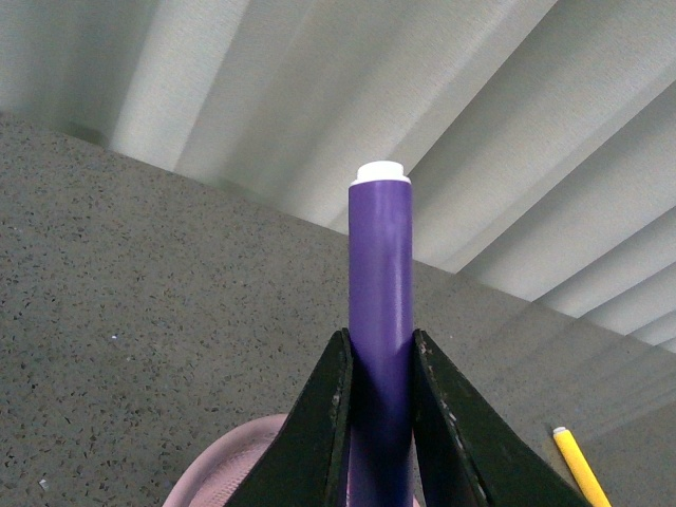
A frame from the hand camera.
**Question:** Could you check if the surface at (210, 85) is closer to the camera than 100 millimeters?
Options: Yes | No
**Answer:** No

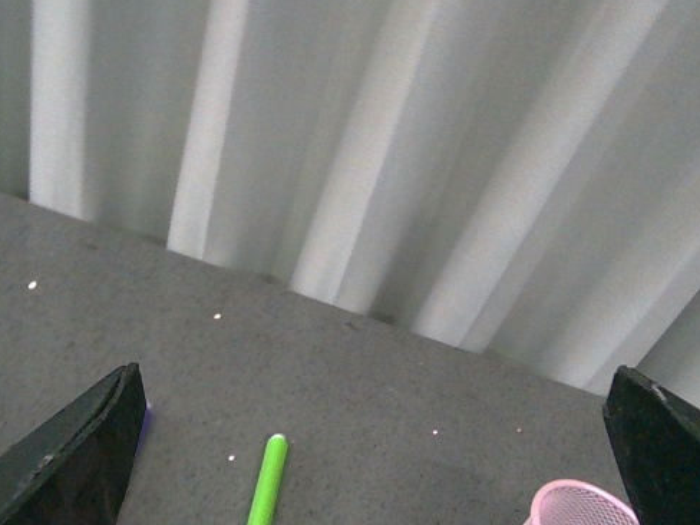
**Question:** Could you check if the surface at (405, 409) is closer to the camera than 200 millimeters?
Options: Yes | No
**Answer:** No

